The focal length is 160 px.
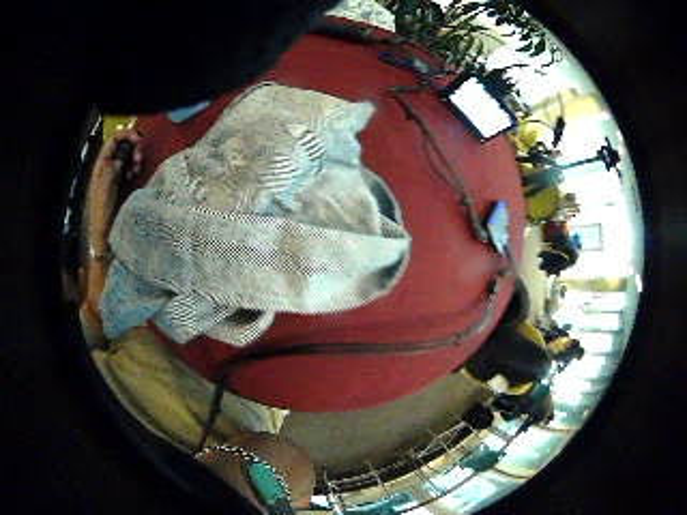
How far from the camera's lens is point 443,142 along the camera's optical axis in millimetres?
199

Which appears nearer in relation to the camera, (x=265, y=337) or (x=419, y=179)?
(x=265, y=337)

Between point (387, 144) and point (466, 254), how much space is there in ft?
0.60

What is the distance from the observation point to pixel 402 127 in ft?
0.60

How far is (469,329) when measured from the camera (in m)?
0.20

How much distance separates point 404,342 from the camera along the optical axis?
0.16 metres

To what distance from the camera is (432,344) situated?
0.575ft

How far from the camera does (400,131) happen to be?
181 millimetres

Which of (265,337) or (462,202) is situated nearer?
(265,337)

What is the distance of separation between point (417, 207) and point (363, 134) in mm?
107

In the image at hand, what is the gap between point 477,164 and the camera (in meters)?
0.22

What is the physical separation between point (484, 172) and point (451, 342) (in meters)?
0.30

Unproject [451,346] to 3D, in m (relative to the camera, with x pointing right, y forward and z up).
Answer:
(0.154, 0.191, -0.148)

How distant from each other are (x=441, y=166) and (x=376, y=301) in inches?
8.00

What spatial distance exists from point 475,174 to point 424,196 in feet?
0.47

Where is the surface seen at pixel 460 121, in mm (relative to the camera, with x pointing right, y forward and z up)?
(220, 220, 251)

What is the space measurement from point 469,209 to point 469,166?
3.69 inches

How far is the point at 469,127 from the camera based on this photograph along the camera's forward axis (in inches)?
8.86

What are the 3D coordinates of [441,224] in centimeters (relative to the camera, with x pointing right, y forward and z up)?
(11.7, 18.7, 3.0)

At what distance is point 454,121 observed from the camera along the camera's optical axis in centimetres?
21.3
